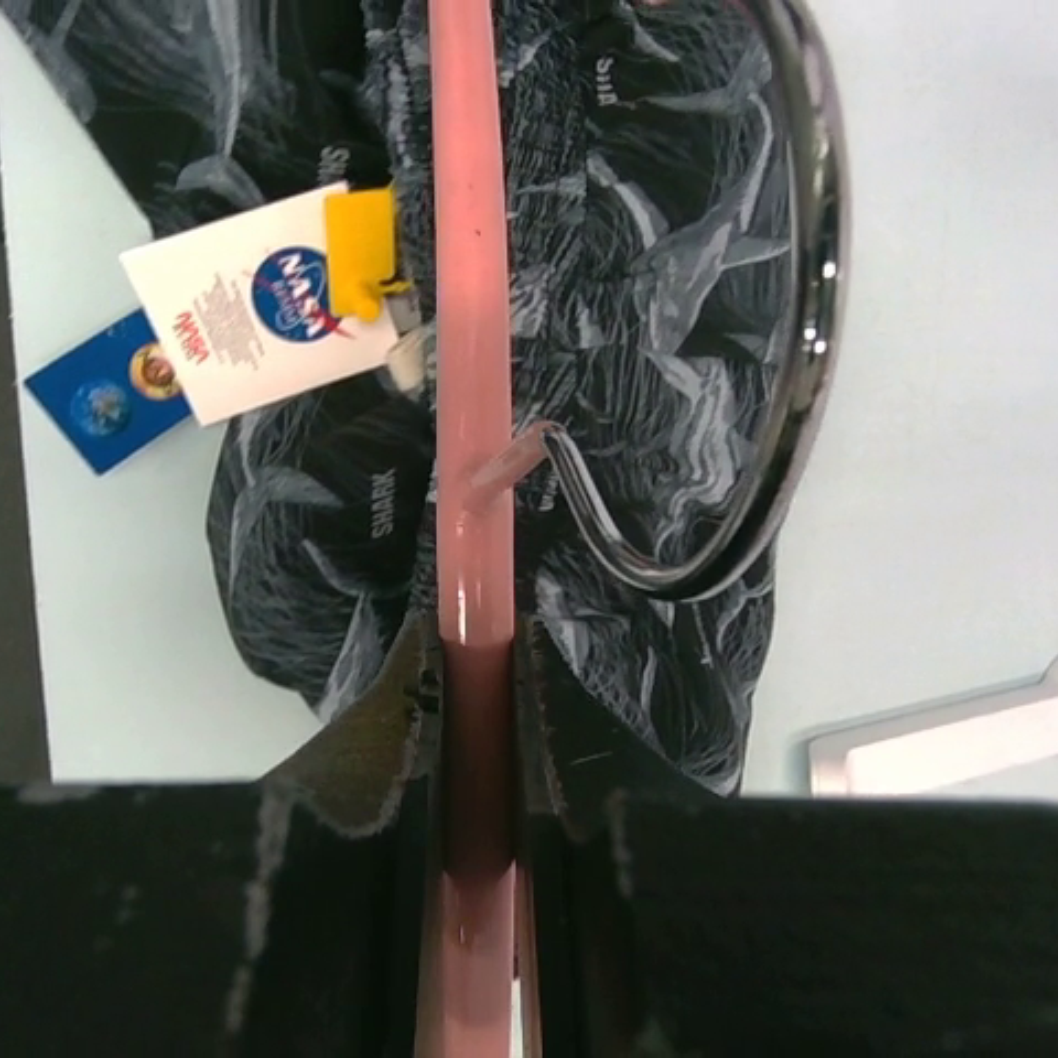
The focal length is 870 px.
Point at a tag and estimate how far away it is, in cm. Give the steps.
Position in the image: (250, 331)
Edges: (232, 216), (292, 396)
Size in pixels = √((292 − 232)² + (396 − 216)²) = 190 px
Physical size ≈ 5.7 cm
Distance from the camera = focal length × physical size / size in pixels = 870 × 5.7 / 190 = 26.1 cm
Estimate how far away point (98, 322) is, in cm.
27.6
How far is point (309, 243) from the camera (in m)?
0.26
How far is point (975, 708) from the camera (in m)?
0.40
